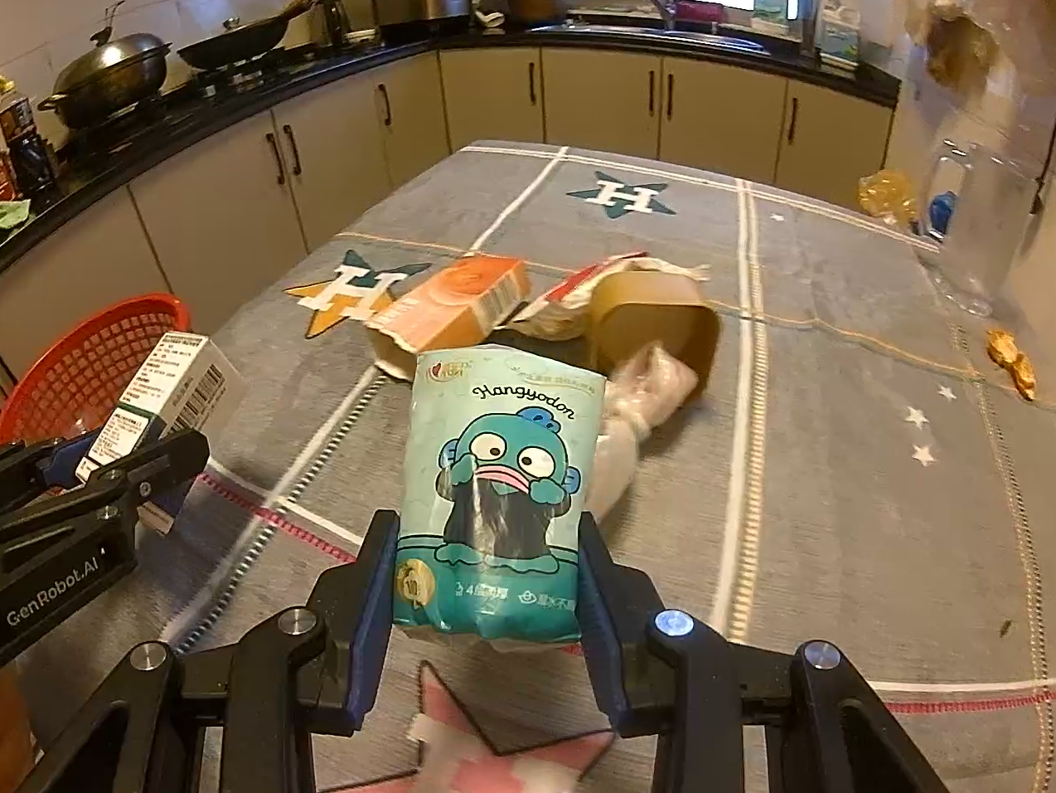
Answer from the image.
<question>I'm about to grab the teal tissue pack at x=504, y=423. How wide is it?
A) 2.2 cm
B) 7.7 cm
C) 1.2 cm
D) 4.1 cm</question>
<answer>D) 4.1 cm</answer>
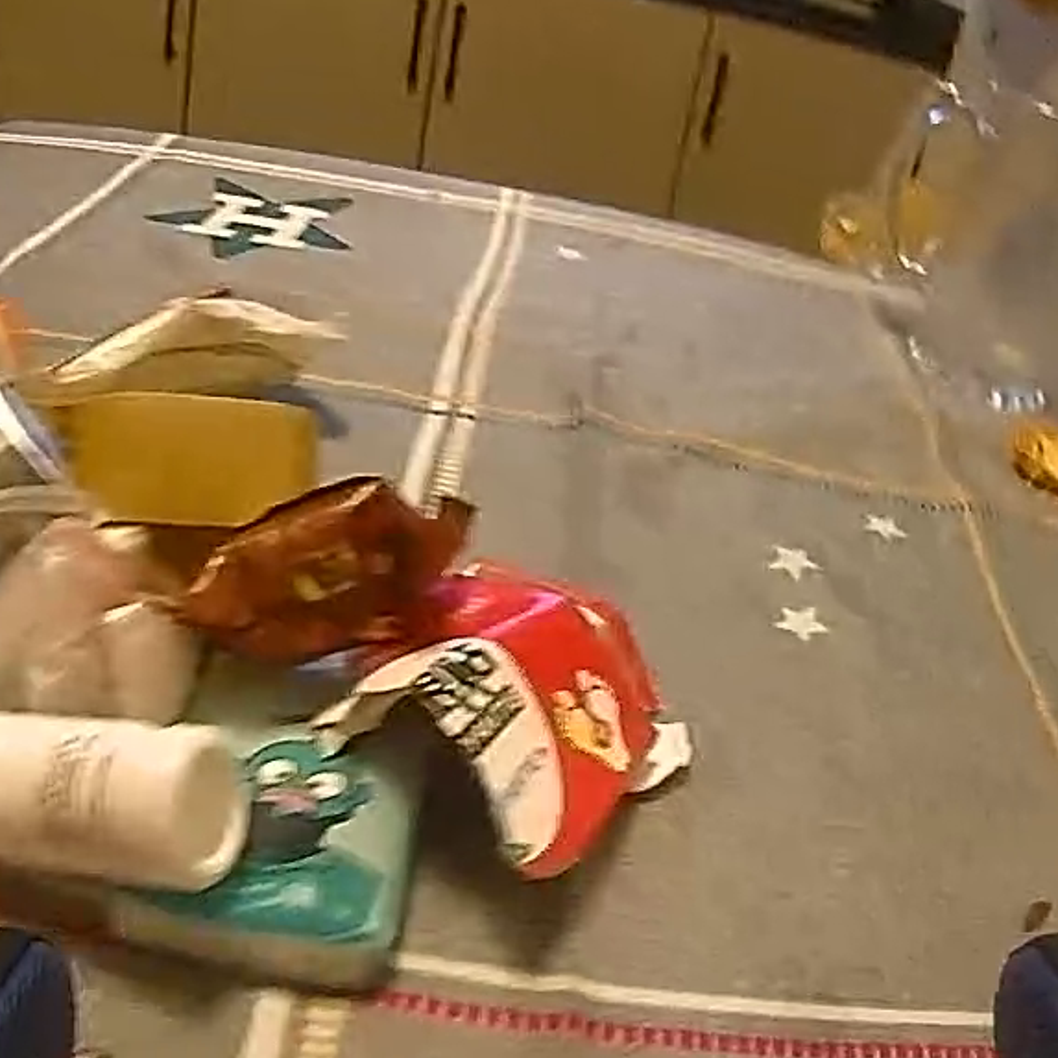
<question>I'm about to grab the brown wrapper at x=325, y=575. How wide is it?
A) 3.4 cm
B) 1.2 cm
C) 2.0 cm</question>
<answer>A) 3.4 cm</answer>
